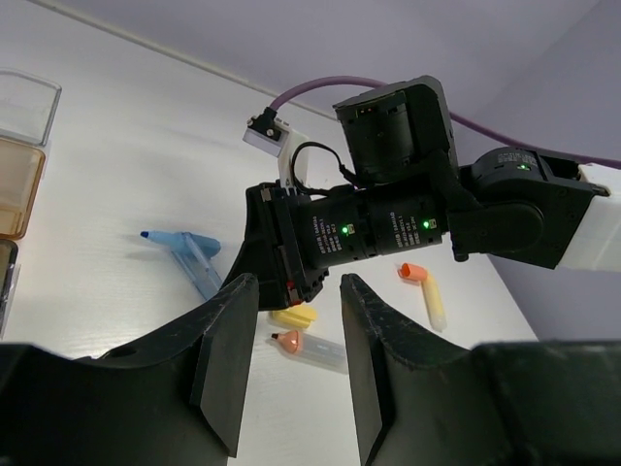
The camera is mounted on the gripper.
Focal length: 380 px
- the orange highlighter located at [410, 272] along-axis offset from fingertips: 9.0 inches
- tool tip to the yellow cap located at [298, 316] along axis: 3.9 inches
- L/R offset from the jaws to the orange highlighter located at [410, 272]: 5.9 inches to the right
